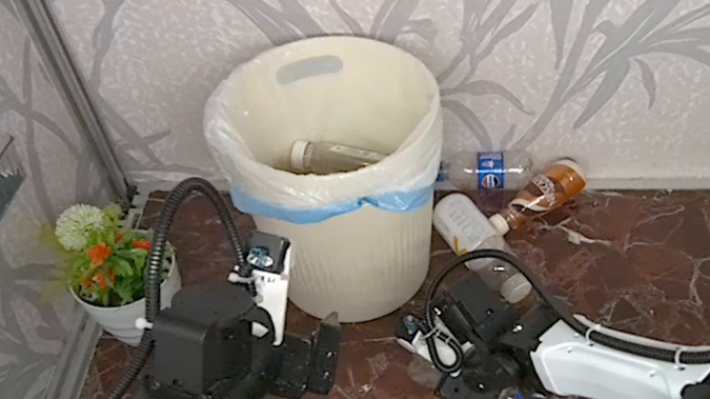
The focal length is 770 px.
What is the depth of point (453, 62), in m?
1.121
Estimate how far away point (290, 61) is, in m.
1.004
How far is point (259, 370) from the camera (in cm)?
63.2
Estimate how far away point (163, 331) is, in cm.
53.1
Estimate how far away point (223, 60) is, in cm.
110.5
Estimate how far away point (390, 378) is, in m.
1.017
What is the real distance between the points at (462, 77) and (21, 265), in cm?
65.2
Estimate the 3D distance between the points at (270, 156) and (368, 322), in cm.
26.3
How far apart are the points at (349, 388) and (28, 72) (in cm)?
60.1
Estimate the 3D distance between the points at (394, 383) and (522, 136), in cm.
45.2
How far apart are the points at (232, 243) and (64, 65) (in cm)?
62.5
